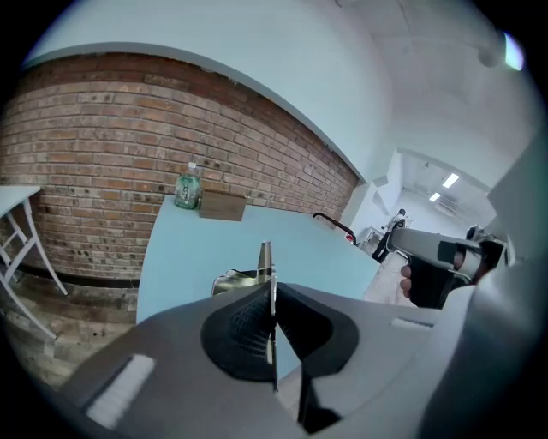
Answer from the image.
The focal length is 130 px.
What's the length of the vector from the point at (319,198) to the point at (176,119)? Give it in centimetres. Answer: 130.8 cm
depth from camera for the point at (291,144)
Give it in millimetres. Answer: 826 mm
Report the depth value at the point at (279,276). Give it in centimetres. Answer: 36.6 cm
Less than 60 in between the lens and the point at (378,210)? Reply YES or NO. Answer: NO
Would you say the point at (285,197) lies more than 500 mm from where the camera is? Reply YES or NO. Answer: YES
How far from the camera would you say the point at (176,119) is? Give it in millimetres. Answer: 423 mm
